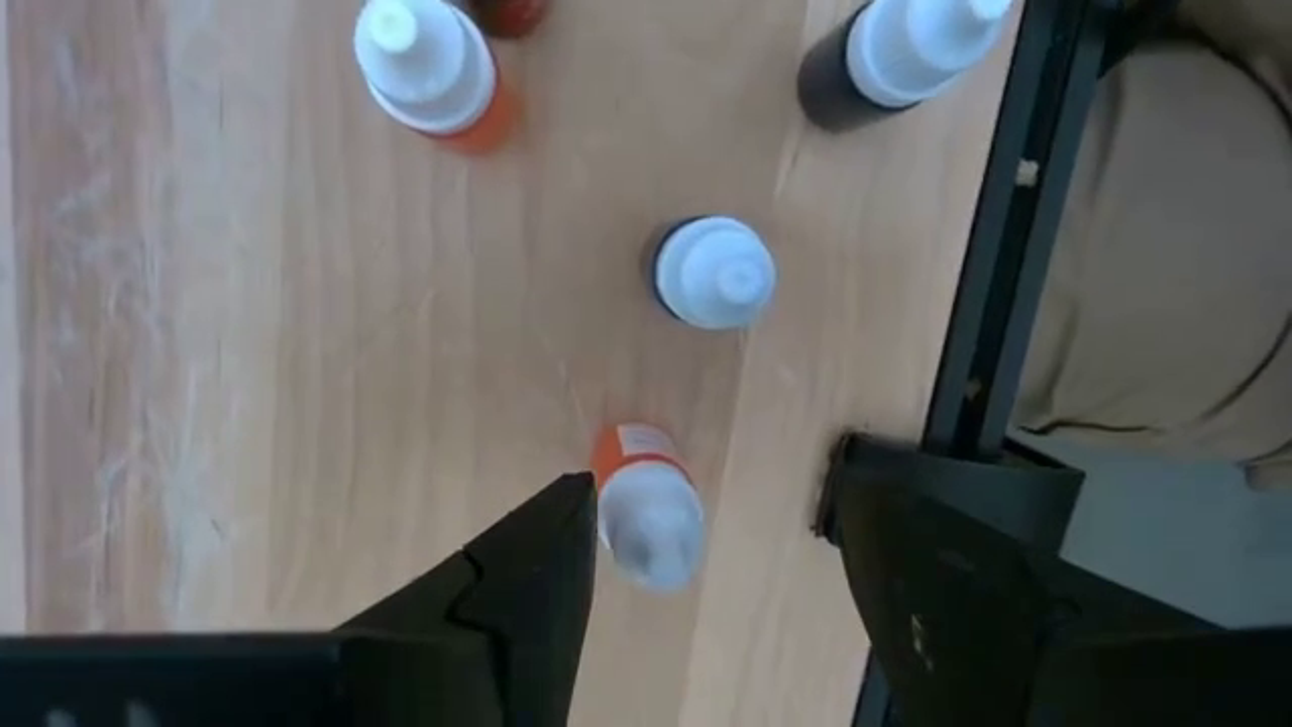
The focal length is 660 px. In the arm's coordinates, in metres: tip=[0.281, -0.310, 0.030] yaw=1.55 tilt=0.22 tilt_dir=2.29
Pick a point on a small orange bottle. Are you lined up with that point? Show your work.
Small orange bottle: pixel (649, 501)
Spot straight below the gripper: (688, 450)
Offset right in the image: about -0.011 m
Offset up in the image: about 0.000 m
Image right, in the arm's axes = (cos(yaw), sin(yaw)) = (cos(1.55), sin(1.55)) = (0.021, 1.000)
Image up, in the arm's axes = (-sin(yaw), cos(yaw)) = (-1.000, 0.021)
Move = offset right * image right + offset up * image up = -0.011 * (0.021, 1.000) + 0.000 * (-1.000, 0.021) = (0.000, -0.011) m
Target = tip + move = (0.281, -0.310) + (0.000, -0.011) = (0.281, -0.321) m
Distance to move = sqrt(0.000^2 + (-0.011)^2) = 0.011 m
Lined up (within 0.02 m)? 0.011 < 0.02, so yes
